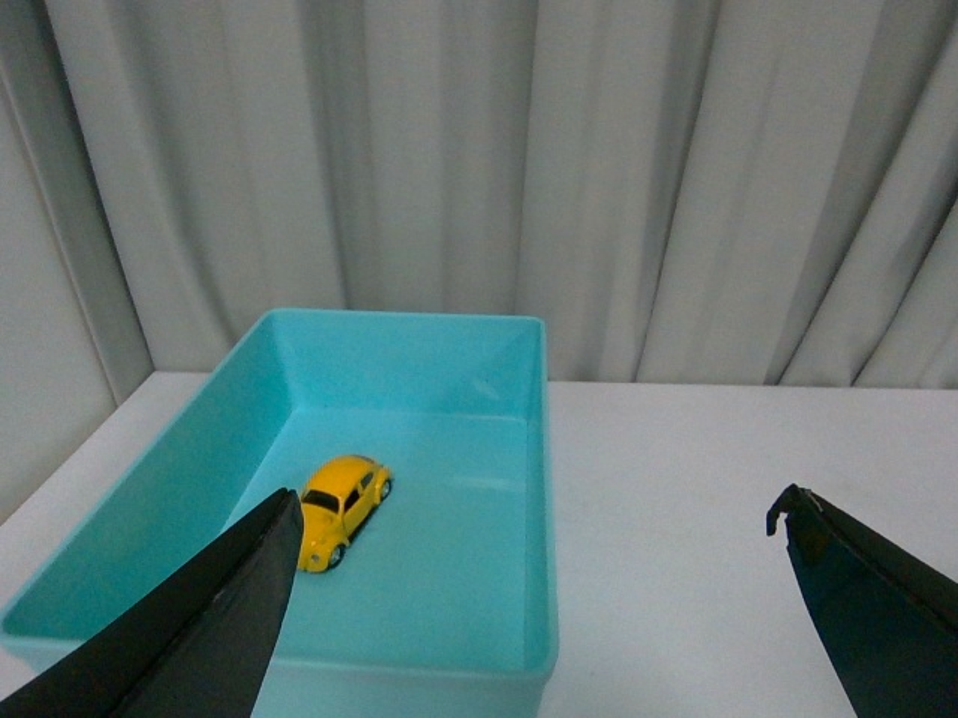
How far should I advance the hand so its fingertips are level with the yellow beetle toy? Measure in centimetres.
20.5 cm.
The yellow beetle toy: lateral and vertical shift needed to align the TCP? Measure in centimetres.
9.5 cm to the left, then 20.0 cm down.
